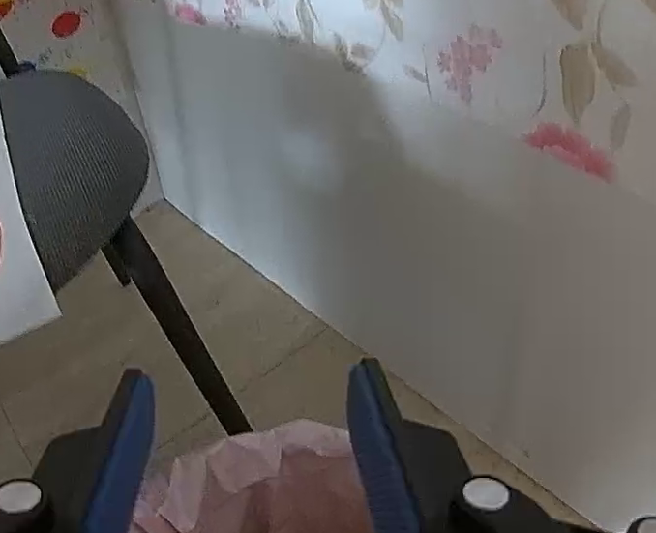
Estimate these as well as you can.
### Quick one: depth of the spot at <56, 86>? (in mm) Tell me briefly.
The spot at <56, 86> is at a depth of 442 mm.

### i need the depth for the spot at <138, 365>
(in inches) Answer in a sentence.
Relative to the camera, the spot at <138, 365> sits at a depth of 32.6 in.

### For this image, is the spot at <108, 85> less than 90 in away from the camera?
yes

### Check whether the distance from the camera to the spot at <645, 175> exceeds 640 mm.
no

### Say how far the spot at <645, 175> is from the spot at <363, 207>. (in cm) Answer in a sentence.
The segment joining the spot at <645, 175> and the spot at <363, 207> has a length of 32.7 cm.

